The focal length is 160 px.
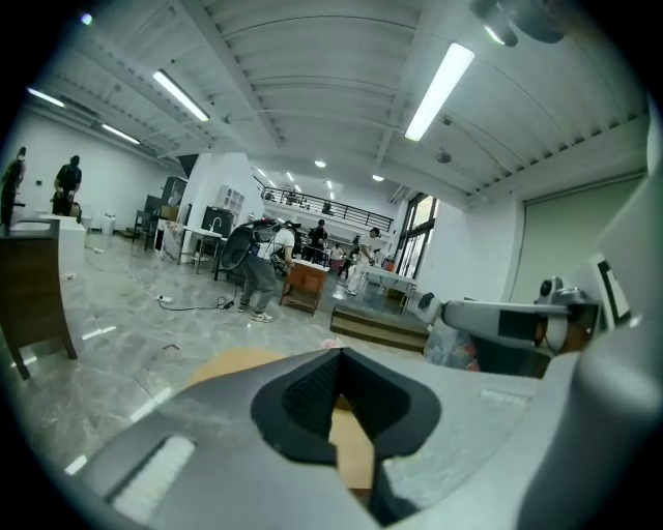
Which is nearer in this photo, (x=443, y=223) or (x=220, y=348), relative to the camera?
(x=220, y=348)

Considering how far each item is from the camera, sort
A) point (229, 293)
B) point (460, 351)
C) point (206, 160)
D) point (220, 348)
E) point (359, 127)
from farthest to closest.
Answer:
point (206, 160)
point (229, 293)
point (359, 127)
point (460, 351)
point (220, 348)

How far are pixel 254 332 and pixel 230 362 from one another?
1037 millimetres

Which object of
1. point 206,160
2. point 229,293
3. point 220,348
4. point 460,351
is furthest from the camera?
point 206,160

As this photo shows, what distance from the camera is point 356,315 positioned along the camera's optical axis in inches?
91.03

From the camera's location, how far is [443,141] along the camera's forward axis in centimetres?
138.1

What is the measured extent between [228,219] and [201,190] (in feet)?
3.213

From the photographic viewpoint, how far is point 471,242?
207.2 cm

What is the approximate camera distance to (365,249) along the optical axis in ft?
10.476

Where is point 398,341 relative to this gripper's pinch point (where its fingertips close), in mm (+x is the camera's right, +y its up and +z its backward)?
(828, -925, -1802)

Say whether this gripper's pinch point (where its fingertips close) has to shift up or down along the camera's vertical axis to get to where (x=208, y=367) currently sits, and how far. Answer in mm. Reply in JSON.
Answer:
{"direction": "down", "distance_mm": 320}

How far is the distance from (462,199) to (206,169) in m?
5.252

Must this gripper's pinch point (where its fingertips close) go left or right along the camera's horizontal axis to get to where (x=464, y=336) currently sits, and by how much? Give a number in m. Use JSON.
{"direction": "right", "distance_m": 1.421}

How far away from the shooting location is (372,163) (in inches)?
89.80

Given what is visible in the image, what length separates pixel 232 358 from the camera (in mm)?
530

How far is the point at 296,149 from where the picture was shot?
2364 mm

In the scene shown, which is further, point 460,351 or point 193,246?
point 193,246

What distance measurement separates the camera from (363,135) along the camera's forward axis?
1824 mm

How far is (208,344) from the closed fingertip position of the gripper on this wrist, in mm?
1495

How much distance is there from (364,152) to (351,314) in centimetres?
264.5

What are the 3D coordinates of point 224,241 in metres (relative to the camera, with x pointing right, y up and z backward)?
(-1.874, 0.451, -2.277)

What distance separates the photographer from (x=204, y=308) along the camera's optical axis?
142.7 centimetres

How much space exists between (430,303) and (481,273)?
3.539 ft

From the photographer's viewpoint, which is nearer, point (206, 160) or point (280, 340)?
point (280, 340)

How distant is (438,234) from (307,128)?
3387 mm

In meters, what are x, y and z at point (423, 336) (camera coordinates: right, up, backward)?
(1.362, -1.074, -2.150)

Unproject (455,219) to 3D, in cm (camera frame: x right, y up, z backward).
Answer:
(239.9, 98.2, -262.8)
